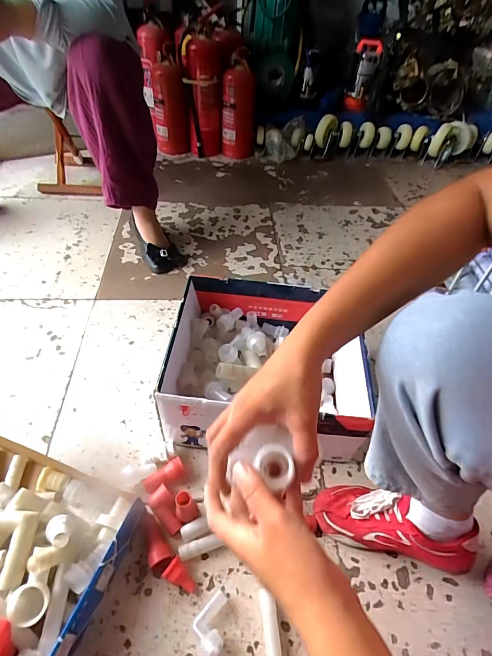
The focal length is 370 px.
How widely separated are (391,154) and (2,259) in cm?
152.8

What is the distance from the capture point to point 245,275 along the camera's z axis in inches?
41.45

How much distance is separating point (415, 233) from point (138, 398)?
2.011 feet

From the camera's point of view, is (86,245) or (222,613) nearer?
(222,613)

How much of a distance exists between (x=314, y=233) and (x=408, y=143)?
0.75 meters

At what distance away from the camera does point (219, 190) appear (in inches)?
55.95

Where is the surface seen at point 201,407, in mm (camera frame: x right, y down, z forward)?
(-71, 125, 580)

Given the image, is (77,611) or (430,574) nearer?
(77,611)

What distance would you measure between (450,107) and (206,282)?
149.6 centimetres

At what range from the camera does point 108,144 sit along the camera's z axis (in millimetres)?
874

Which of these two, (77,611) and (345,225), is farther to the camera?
(345,225)

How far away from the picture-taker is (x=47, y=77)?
3.161ft

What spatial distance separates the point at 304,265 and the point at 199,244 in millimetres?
327

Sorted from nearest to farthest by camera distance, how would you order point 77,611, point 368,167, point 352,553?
point 77,611 → point 352,553 → point 368,167

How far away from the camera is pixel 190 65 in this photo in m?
1.41

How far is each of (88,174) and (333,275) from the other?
1016mm

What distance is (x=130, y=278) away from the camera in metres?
1.01

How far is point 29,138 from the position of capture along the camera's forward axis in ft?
4.62

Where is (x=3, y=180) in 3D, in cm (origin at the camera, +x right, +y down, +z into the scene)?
(-88.9, -54.1, 135.6)

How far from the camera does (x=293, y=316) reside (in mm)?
816

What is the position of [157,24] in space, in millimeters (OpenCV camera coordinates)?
(-354, -1217, 1481)

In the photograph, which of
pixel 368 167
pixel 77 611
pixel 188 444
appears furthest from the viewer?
pixel 368 167

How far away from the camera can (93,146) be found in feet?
3.01
